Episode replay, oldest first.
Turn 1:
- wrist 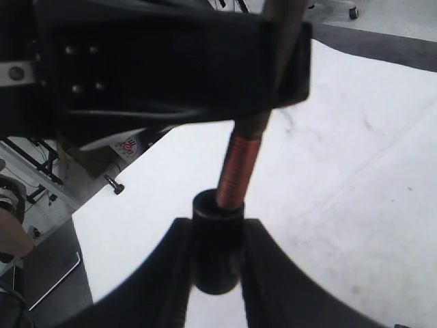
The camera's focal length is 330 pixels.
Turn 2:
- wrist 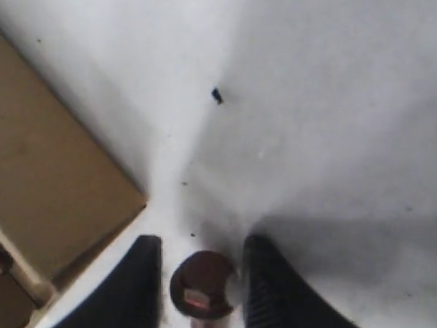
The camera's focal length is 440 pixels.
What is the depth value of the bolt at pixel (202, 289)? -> around 125 millimetres
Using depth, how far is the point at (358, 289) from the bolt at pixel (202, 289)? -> around 41 millimetres
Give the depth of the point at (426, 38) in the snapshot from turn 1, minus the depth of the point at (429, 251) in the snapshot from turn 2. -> 1481 millimetres
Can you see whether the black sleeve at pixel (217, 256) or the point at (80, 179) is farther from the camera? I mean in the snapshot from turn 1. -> the point at (80, 179)
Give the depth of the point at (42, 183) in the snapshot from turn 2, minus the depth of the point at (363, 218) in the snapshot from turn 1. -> -270 millimetres
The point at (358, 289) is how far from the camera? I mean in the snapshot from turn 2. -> around 111 millimetres
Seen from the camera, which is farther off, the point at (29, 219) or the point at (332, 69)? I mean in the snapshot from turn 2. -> the point at (29, 219)
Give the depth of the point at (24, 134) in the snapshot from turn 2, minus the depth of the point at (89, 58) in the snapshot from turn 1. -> 23 millimetres
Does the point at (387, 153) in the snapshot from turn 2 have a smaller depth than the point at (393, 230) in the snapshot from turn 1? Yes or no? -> yes
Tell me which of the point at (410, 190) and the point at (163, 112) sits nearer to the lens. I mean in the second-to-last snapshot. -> the point at (163, 112)
